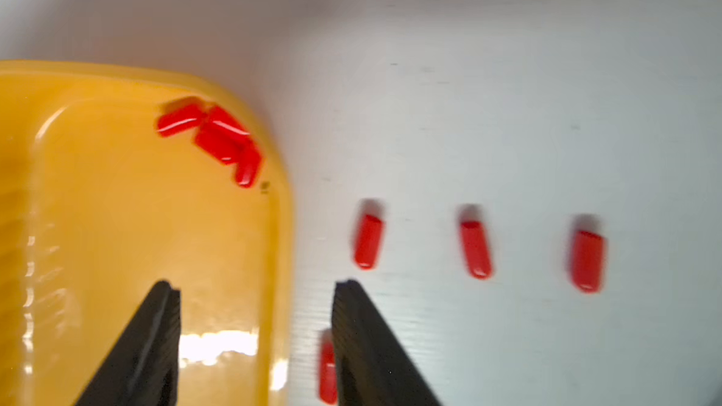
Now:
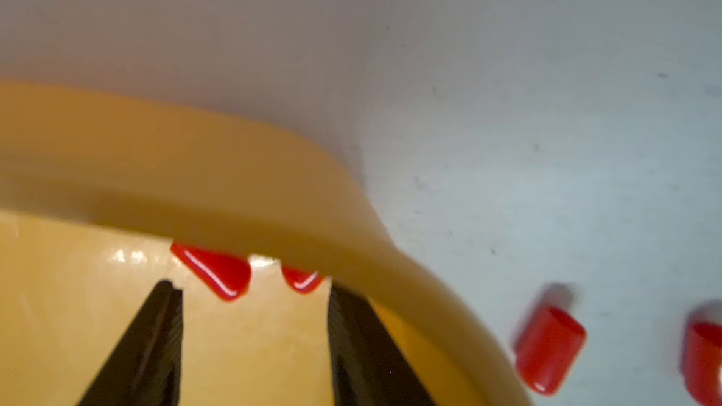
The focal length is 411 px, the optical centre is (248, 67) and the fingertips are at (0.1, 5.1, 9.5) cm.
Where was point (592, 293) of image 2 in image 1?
[394, 206]
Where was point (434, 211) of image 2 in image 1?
[297, 155]
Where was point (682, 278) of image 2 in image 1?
[448, 194]
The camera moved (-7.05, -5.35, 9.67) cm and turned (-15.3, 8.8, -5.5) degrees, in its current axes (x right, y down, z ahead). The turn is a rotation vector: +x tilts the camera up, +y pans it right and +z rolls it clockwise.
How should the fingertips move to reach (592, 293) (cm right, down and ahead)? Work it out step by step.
Match in image 1: (394, 206)
Lens distortion: small
Corrected for the turn = (394, 206) rotated by (15.3, -8.8, 5.5) degrees = (313, 97)
Disparity in x = 313 − 592 = -279 px
Pixels from centre = 313 − 248 = 65 px
Depth = (focal length × move right − pixels from centre × move ahead) ÷ disparity = (411 × (-7.05) − 65 × 9.67) ÷ (-279) = (-2897.55 − 628.55) ÷ (-279) = -3526.1 ÷ (-279) = 12.6 cm
Right of the camera ≈ 10.6 cm
Down from the camera ≈ 6.4 cm
From the fingertips = (right, down, depth) − fingertips = (10.6, 6.4, 12.6) − (0.1, 5.1, 9.5) = (10.5, 1.3, 3.1) cm
Would the fingertips close on that exact spot? no
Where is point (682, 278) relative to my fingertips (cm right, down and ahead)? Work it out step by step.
Match in image 1: (448, 194)
Lens distortion: small
Corrected for the turn = (448, 194) rotated by (15.3, -8.8, 5.5) degrees = (361, 90)
Disparity in x = 361 − 682 = -321 px
Pixels from centre = 361 − 248 = 113 px
Depth = (focal length × move right − pixels from centre × move ahead) ÷ disparity = (411 × (-7.05) − 113 × 9.67) ÷ (-321) = (-2897.55 − 1092.71) ÷ (-321) = -3990.26 ÷ (-321) = 12.4 cm
Right of the camera ≈ 13.2 cm
Down from the camera ≈ 6.0 cm
From the fingertips = (right, down, depth) − fingertips = (13.2, 6.0, 12.4) − (0.1, 5.1, 9.5) = (13.1, 0.9, 2.9) cm
Would the fingertips close on that exact spot? no
